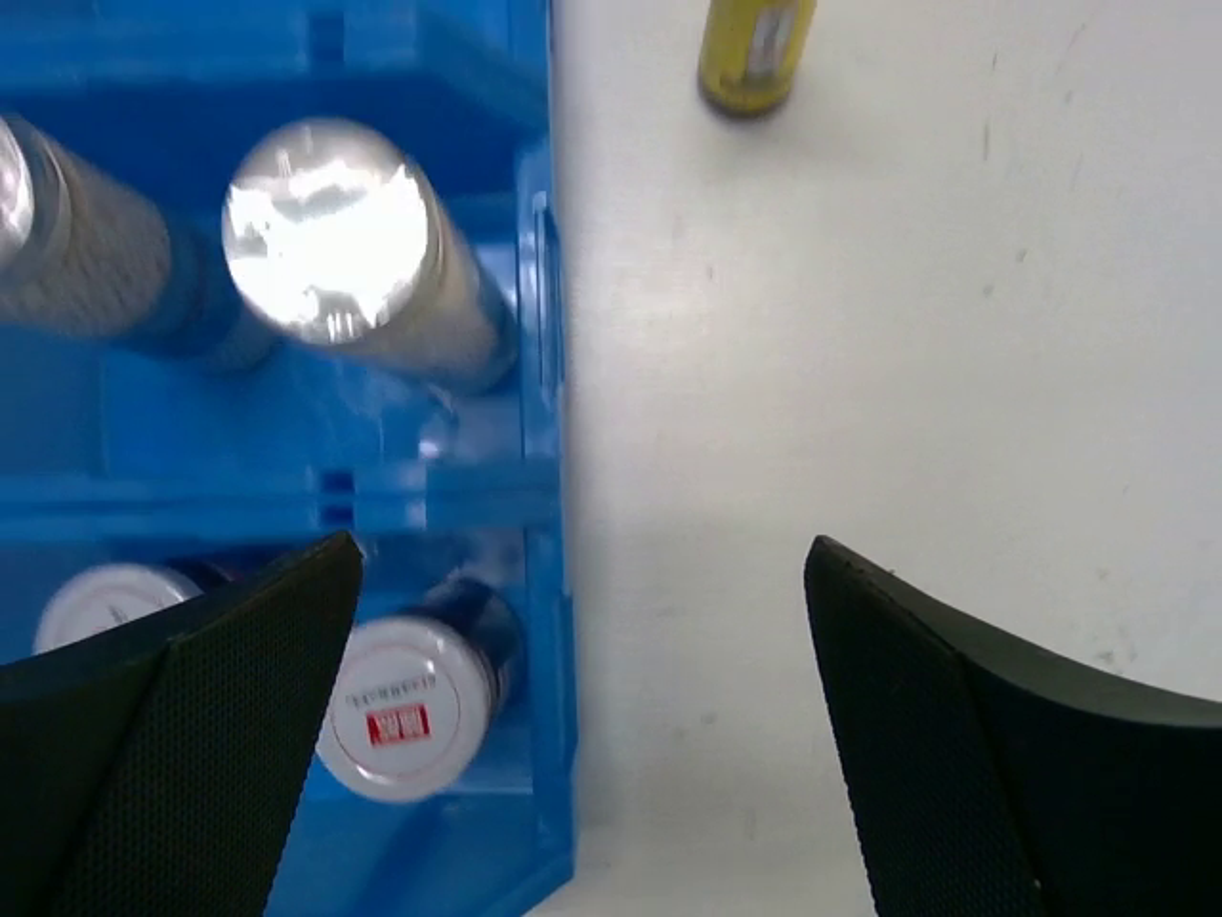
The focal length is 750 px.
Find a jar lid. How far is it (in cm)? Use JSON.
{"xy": [409, 715], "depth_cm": 24.8}
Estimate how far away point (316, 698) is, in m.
0.130
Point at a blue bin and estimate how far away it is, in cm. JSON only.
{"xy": [134, 457], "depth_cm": 35.2}
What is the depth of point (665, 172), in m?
0.347
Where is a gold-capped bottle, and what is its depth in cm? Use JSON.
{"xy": [753, 37], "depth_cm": 28.3}
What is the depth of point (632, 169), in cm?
34.7
